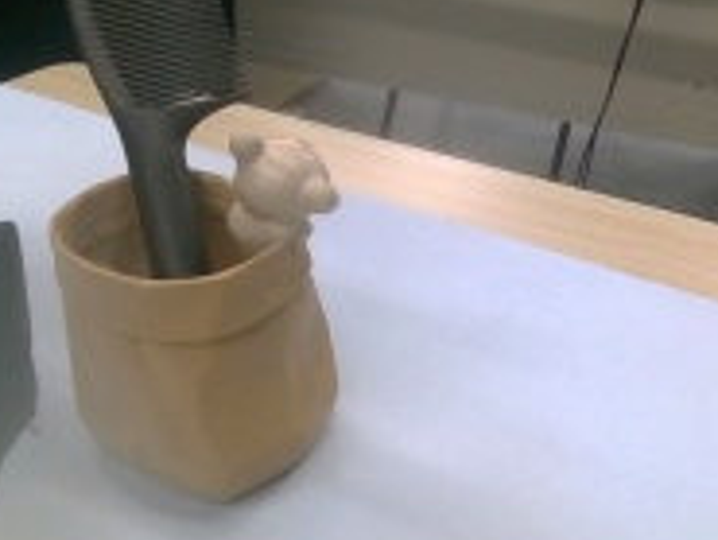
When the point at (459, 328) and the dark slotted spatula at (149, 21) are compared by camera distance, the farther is the point at (459, 328).
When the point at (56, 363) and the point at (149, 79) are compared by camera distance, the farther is the point at (56, 363).
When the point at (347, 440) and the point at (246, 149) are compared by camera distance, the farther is the point at (347, 440).
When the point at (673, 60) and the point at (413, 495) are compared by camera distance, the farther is the point at (673, 60).
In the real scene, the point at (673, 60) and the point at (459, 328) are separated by 1211mm, point to point.
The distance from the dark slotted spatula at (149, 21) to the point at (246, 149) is 79mm.
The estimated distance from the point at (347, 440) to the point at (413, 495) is 31mm.
